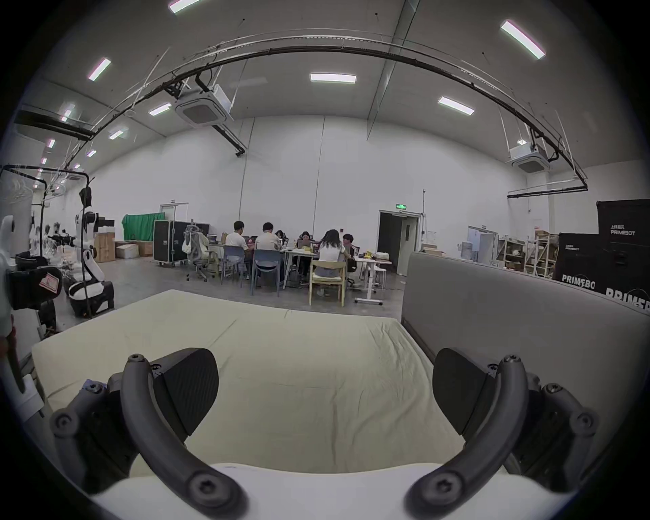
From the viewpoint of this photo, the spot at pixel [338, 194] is 237.3in away.
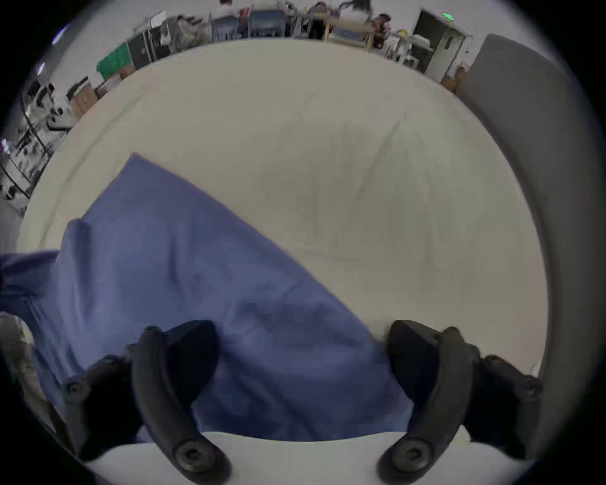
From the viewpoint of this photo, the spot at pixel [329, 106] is 6.8in away.
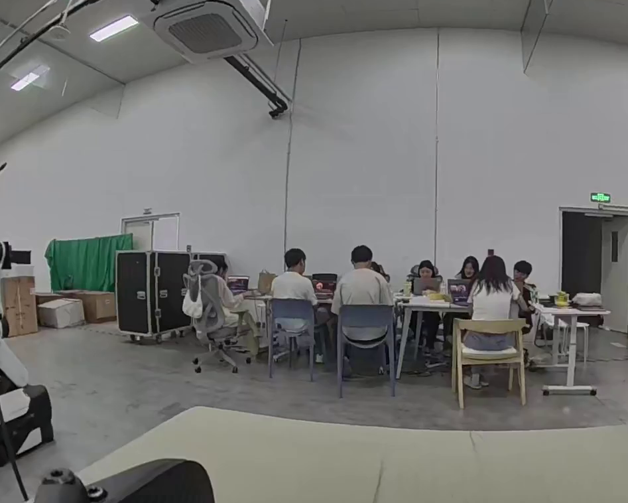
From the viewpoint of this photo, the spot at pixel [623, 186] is 191.1in away.
